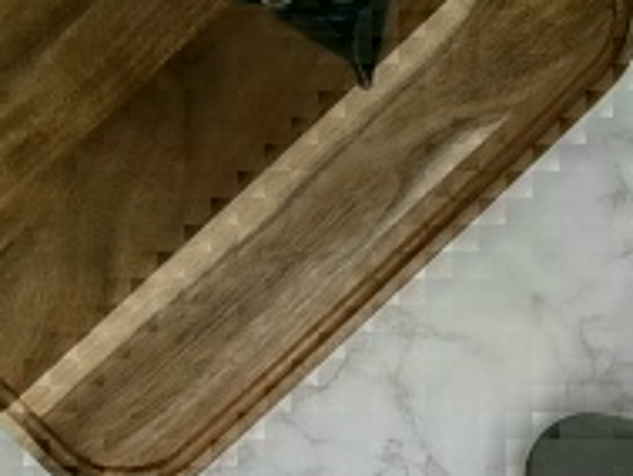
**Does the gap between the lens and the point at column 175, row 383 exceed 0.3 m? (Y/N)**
Y.

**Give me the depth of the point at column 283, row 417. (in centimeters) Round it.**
53 cm.

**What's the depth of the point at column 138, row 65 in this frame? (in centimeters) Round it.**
52 cm.

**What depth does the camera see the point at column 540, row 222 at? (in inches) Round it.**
21 in.

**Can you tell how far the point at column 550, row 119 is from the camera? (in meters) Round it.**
0.53 m.

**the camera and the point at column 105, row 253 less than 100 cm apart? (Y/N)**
Y.

